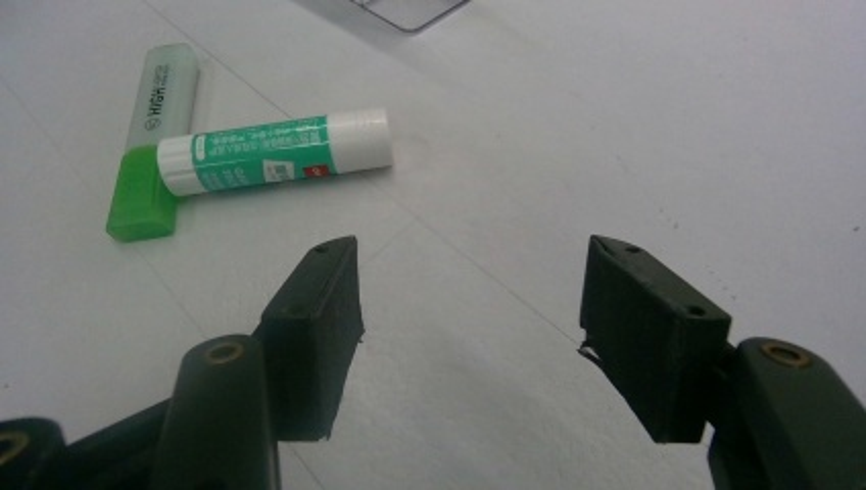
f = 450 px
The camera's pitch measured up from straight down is 31°.
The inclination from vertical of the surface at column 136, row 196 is 85°.
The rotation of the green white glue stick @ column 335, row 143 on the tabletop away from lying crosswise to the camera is 10°.
